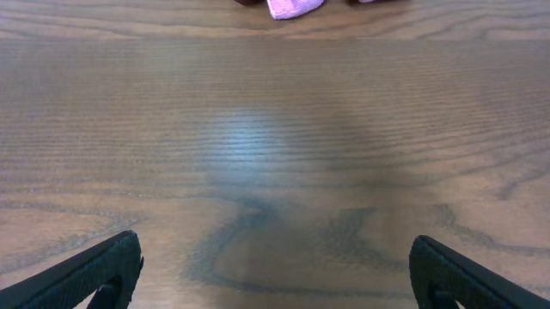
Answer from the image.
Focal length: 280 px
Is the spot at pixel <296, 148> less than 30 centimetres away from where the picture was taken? yes
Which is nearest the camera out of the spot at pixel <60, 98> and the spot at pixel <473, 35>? the spot at pixel <60, 98>
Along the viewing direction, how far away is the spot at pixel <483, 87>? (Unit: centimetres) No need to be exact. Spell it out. twenty-six centimetres
